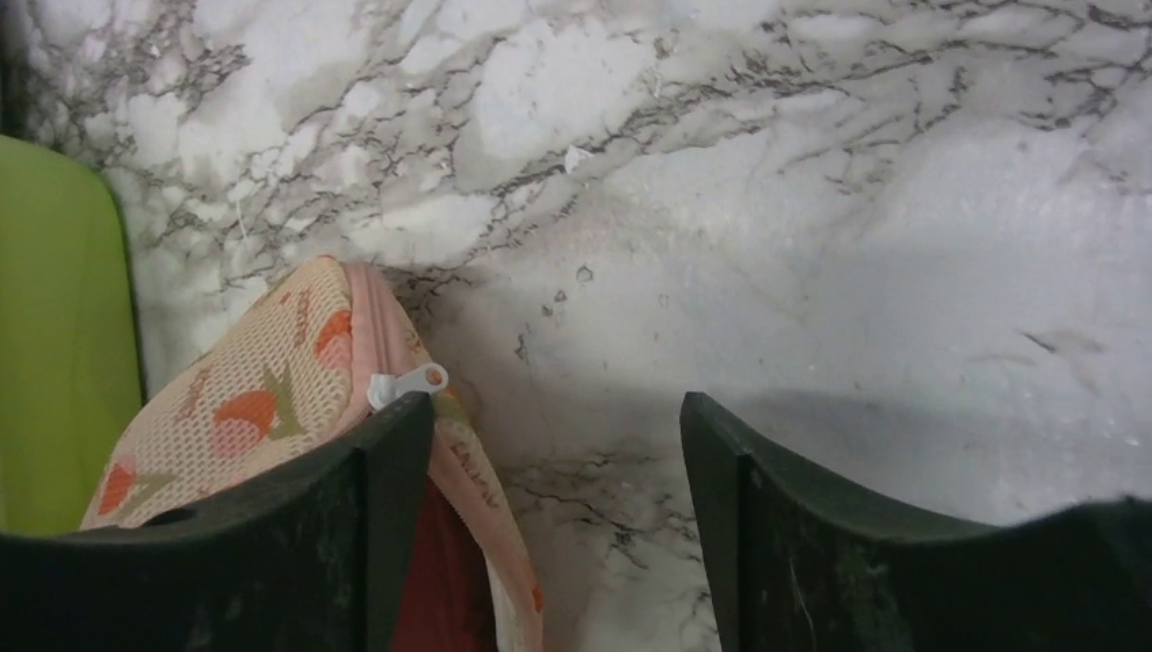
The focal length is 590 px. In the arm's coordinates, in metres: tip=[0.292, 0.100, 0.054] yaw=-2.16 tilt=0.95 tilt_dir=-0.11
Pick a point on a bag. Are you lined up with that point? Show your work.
Bag: at (322, 356)
Spot straight below the gripper: (630, 380)
Gap right in the picture: about -0.064 m
Gap up in the picture: about 0.010 m
Picture right, in the arm's axes = (cos(yaw), sin(yaw)) = (cos(-2.16), sin(-2.16)) = (-0.556, -0.831)
Picture up, in the arm's axes = (-sin(yaw), cos(yaw)) = (0.831, -0.556)
Move = gap right * picture right + gap up * picture up = -0.064 * (-0.556, -0.831) + 0.010 * (0.831, -0.556) = (0.044, 0.048) m
Goal = tip + move = (0.292, 0.100) + (0.044, 0.048) = (0.336, 0.148) m
Length of the move = sqrt(0.044^2 + 0.048^2) = 0.065 m
Lined up (within 0.02 m)? 0.065 >= 0.02, so no
